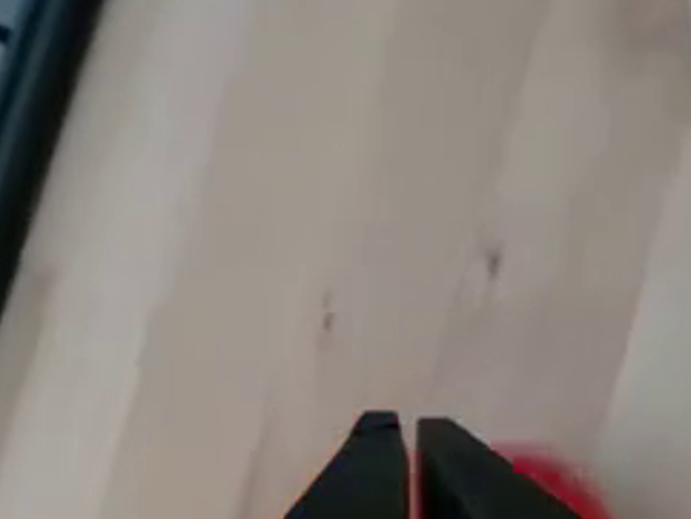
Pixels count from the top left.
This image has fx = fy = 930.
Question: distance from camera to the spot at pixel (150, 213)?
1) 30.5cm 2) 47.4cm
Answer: 1) 30.5cm

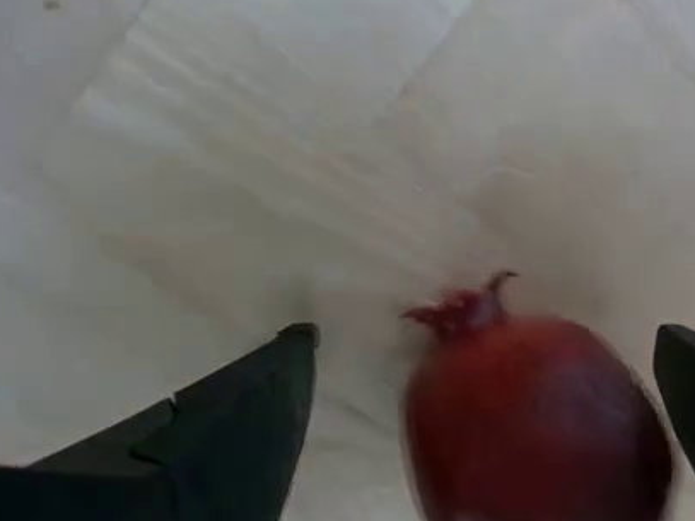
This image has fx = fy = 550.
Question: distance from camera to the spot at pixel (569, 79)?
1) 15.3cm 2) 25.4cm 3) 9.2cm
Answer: 3) 9.2cm

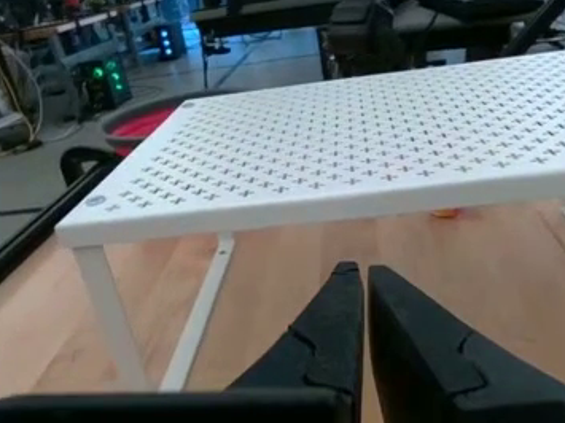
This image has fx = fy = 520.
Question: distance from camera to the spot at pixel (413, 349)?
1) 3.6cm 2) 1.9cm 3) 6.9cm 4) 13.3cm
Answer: 3) 6.9cm

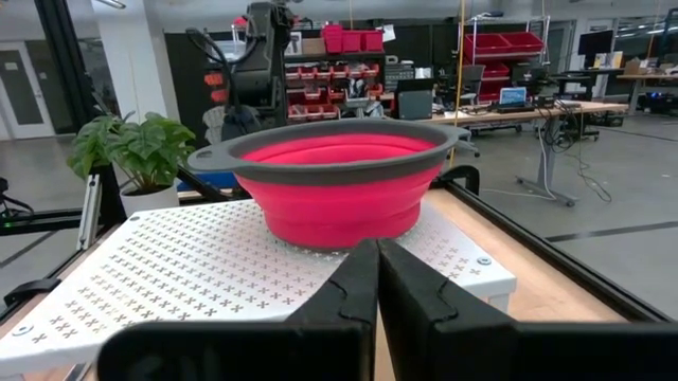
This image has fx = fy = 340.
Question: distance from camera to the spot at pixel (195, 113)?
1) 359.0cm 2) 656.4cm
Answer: 1) 359.0cm

